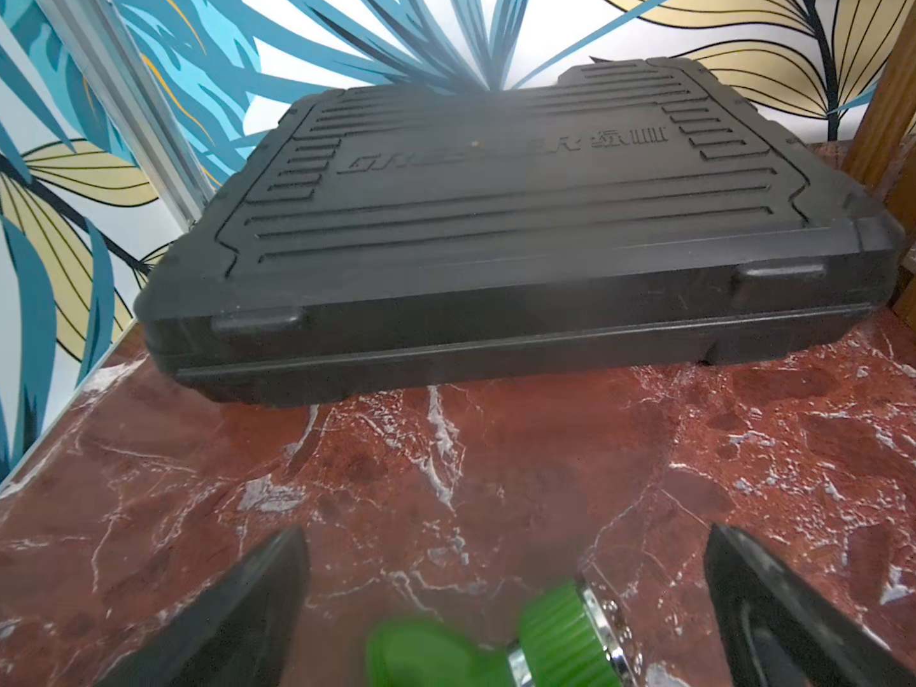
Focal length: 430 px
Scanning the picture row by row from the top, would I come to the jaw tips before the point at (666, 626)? yes
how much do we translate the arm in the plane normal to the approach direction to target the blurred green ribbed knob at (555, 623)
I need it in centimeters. 1.5 cm to the right and 5.2 cm down
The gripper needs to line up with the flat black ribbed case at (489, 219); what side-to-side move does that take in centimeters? 0.8 cm to the left
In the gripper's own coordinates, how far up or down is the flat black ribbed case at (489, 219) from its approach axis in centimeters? 2.5 cm up
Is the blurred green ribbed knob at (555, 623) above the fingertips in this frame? no
